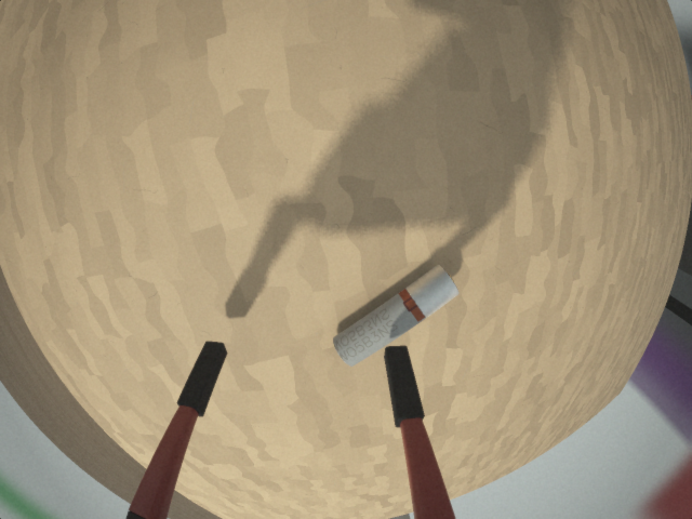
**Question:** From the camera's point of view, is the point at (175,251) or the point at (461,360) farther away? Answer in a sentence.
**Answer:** For the point at (461,360) versus the point at (175,251), the deeper object is the point at (461,360).

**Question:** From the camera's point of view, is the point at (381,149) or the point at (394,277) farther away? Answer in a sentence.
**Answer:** For the point at (394,277) versus the point at (381,149), the deeper object is the point at (394,277).

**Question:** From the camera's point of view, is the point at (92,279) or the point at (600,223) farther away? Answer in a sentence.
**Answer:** For the point at (600,223) versus the point at (92,279), the deeper object is the point at (600,223).

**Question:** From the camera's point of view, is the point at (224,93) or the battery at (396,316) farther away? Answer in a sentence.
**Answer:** For the battery at (396,316) versus the point at (224,93), the deeper object is the battery at (396,316).

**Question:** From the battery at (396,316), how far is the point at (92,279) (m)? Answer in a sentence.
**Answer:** The actual distance between the battery at (396,316) and the point at (92,279) is close to 0.17 m.

